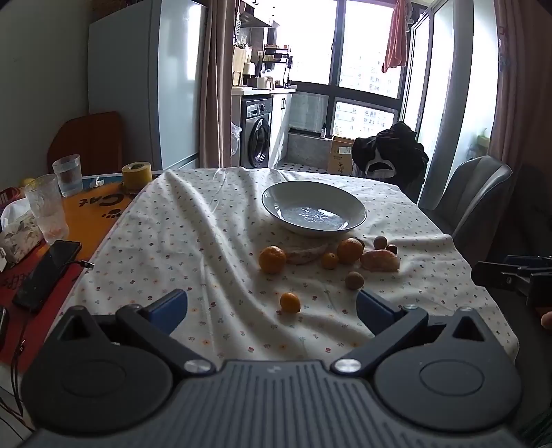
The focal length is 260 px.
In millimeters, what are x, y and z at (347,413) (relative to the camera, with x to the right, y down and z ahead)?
(16, 39, 42)

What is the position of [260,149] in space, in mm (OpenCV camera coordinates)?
(-100, -697, 2130)

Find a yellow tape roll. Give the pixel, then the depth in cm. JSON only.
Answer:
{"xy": [136, 174], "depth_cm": 55.7}

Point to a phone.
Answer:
[47,271]

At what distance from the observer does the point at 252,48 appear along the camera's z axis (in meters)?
2.405

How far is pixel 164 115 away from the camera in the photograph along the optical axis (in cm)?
97.6

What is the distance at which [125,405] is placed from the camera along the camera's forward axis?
0.131 feet

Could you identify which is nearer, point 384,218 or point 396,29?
point 384,218

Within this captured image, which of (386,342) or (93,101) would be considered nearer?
(386,342)

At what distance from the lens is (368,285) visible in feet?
1.174

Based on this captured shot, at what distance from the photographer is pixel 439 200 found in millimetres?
1278

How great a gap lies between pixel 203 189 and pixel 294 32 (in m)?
2.840

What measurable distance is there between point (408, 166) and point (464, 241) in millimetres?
522

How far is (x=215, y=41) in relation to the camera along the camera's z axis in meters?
1.051

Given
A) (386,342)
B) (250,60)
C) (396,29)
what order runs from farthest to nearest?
(250,60)
(396,29)
(386,342)

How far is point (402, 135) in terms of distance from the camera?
1.231 meters

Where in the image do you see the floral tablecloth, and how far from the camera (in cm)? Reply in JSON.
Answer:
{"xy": [193, 241], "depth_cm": 41.3}

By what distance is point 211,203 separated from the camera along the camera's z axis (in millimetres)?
526

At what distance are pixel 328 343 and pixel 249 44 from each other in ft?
10.238

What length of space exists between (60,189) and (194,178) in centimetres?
39.2

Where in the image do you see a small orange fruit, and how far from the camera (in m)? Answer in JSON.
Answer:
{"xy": [289, 302], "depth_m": 0.303}
